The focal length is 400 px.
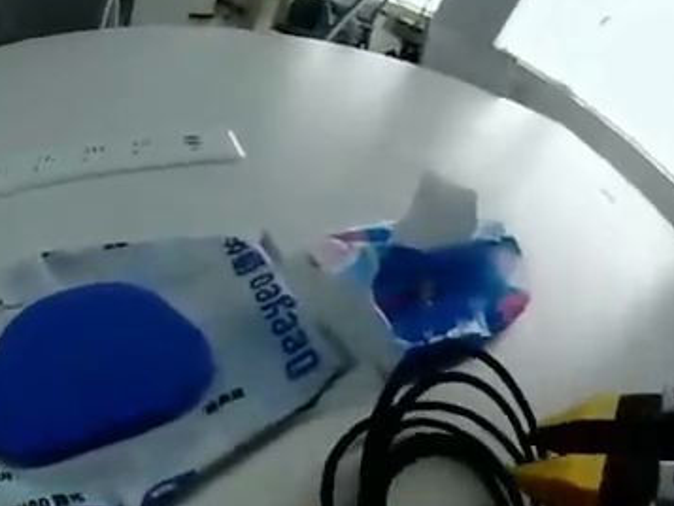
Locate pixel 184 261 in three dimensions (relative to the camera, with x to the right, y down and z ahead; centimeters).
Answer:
(-7.9, 0.2, 19.9)

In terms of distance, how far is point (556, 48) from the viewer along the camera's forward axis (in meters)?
1.962

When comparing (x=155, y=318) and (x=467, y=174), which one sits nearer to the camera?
(x=155, y=318)

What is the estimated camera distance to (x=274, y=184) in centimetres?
30.5

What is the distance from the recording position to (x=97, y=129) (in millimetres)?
309

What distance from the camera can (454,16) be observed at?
2.446 m

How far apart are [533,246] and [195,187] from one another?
310mm

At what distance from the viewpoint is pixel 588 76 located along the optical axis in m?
1.819

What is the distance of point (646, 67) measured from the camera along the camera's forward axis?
1.492 metres

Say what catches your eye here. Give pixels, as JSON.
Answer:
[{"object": "cable", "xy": [442, 452]}]

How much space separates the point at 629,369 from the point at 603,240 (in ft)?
0.840

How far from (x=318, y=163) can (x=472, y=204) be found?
168mm

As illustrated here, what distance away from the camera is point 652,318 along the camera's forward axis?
1.179ft

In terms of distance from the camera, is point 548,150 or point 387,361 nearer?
point 387,361

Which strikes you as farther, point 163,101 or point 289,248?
point 163,101

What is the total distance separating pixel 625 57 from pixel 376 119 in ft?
6.786

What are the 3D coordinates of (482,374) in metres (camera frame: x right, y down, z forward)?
(0.084, 0.070, 0.215)

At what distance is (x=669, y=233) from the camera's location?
0.741 metres
